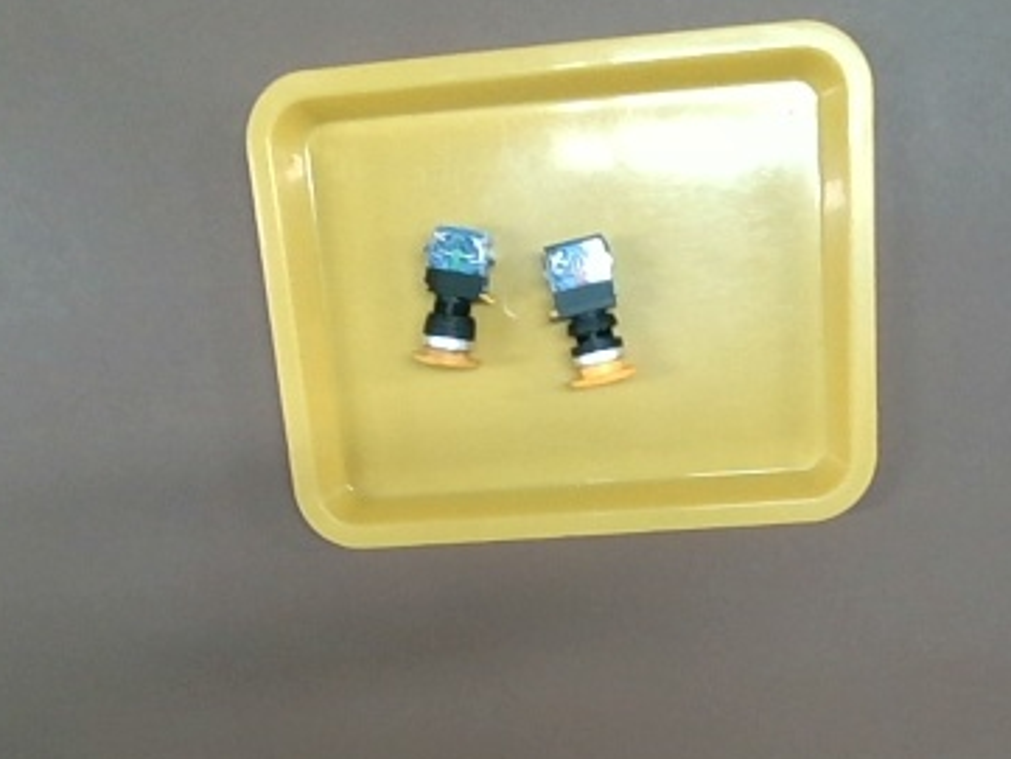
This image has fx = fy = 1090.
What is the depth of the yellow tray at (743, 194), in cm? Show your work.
True span: about 33.4 cm
Edge pixels: (269, 307), (875, 267)
Span in pixels = sqrt((875 - 269)^2 + (307 - 267)^2) = 607 px
Distance = focal length * true span / span in pixels = 1090 * 33.4 / 607 = 60.0 cm
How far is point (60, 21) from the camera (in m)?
0.607
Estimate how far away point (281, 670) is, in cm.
69.4
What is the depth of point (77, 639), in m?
0.701
